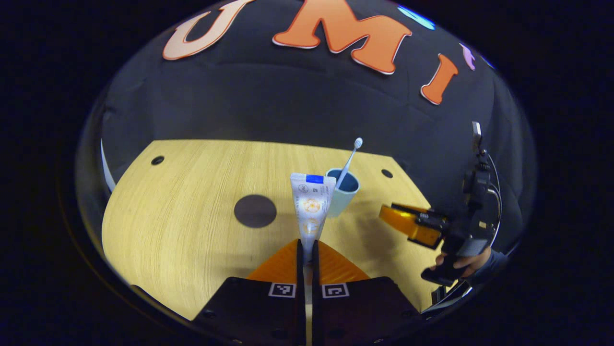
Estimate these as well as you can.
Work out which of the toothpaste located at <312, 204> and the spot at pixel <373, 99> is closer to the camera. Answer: toothpaste located at <312, 204>
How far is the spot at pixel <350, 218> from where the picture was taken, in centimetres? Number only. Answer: 38.0
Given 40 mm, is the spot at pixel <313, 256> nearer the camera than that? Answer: nope
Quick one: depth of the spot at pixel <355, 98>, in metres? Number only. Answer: 0.482
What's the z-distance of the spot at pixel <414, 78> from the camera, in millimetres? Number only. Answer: 381
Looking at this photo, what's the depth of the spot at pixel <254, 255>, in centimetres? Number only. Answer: 26.1
